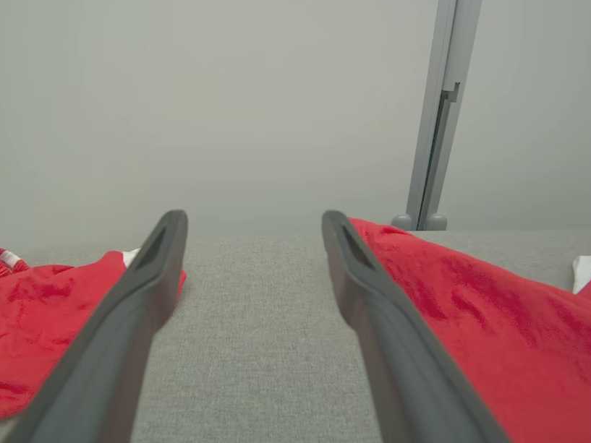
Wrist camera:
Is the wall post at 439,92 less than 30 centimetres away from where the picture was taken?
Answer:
No.
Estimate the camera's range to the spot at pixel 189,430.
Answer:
22.1 centimetres.
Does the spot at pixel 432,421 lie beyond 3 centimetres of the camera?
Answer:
Yes.
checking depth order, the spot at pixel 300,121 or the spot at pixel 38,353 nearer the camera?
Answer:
The spot at pixel 38,353.
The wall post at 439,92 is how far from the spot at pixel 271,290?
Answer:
50.7 centimetres.
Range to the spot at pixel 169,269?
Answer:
8.2 centimetres.
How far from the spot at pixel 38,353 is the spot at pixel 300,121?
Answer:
52.8 centimetres.
